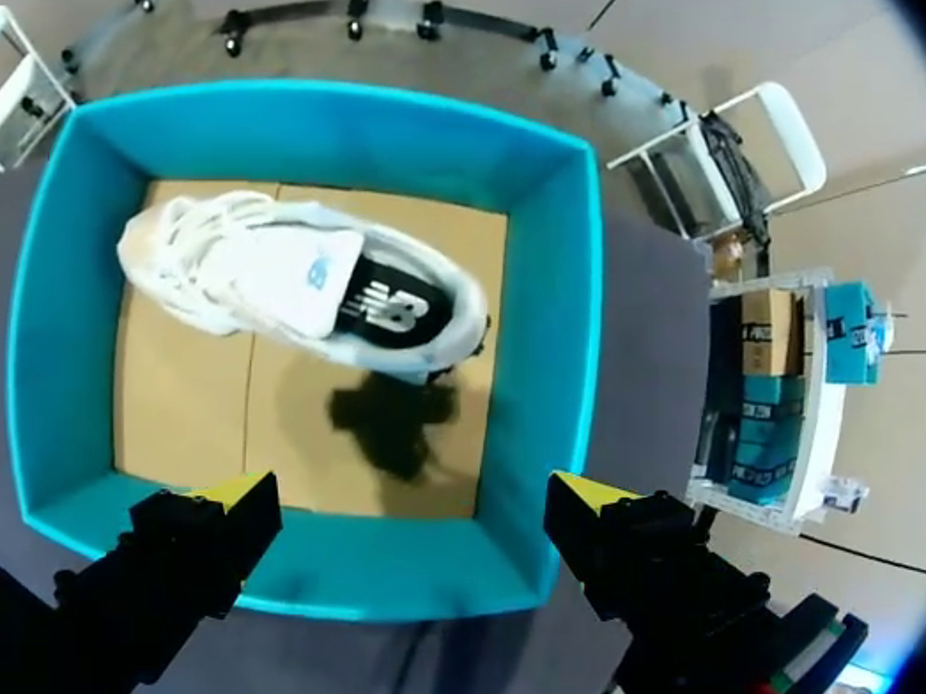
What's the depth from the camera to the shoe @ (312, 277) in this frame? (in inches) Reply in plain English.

In this image, the depth of the shoe @ (312, 277) is roughly 7.8 in.

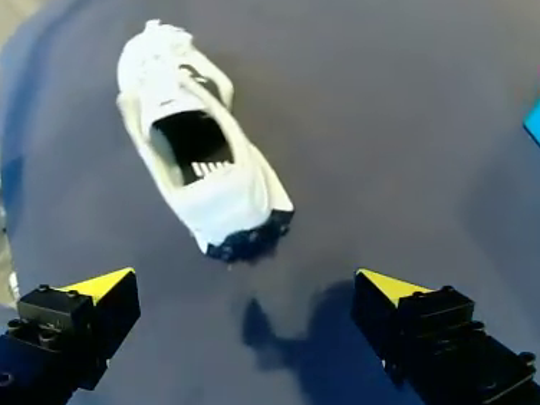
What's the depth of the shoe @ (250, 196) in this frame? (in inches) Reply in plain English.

In this image, the depth of the shoe @ (250, 196) is roughly 7.7 in.

